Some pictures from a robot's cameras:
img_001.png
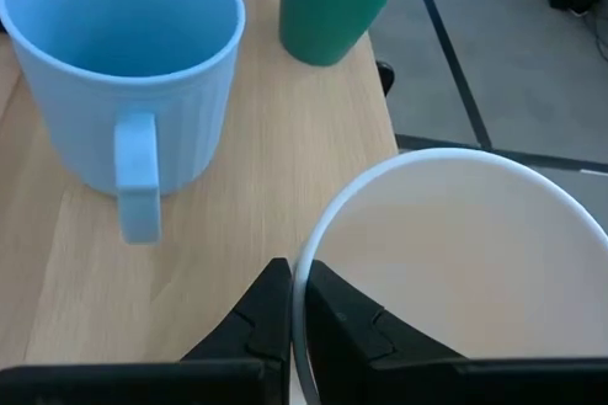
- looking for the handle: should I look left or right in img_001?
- Left
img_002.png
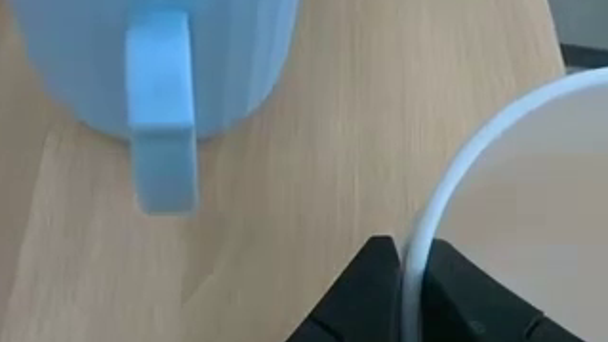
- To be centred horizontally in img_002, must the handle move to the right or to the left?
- Right
